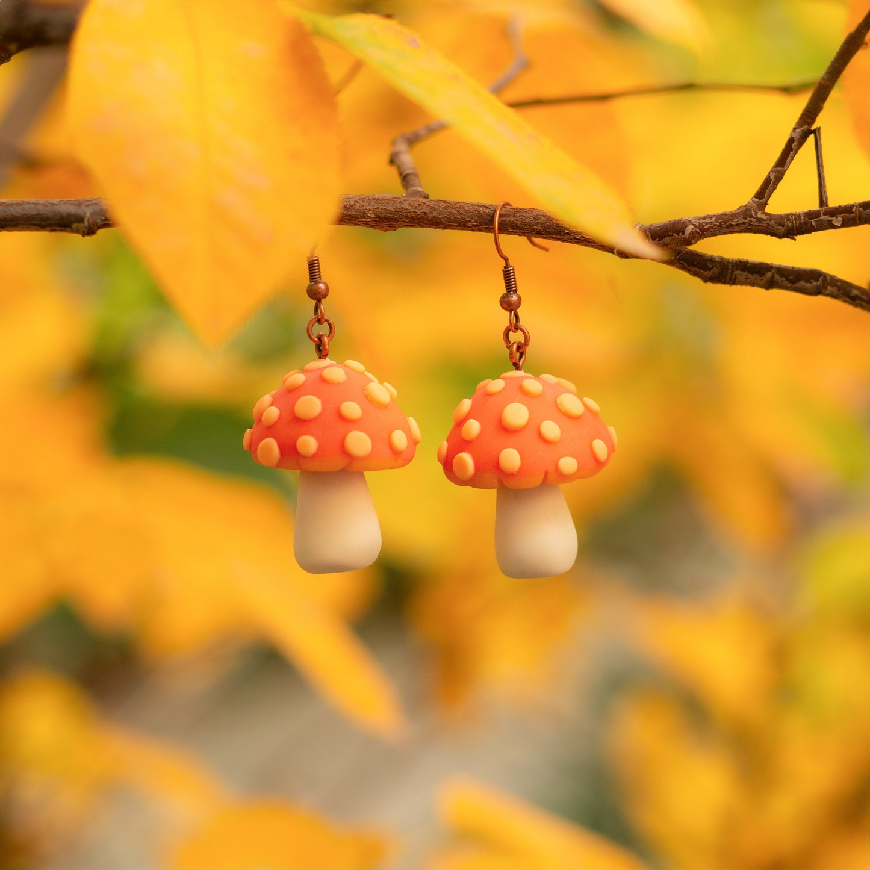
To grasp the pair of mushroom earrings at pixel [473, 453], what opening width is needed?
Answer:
57 mm.
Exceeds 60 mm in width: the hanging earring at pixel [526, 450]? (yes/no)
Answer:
No.
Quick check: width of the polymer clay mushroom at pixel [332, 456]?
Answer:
25 mm.
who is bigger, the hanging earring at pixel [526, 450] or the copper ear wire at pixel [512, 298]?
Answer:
The hanging earring.
